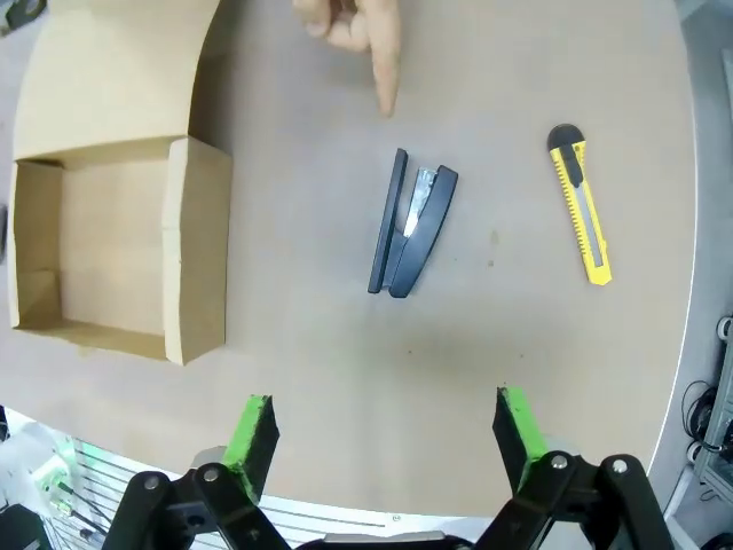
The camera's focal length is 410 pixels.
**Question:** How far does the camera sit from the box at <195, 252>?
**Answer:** 0.318 metres

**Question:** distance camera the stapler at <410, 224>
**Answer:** 0.334 metres

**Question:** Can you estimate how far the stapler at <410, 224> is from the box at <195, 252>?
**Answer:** 0.178 metres

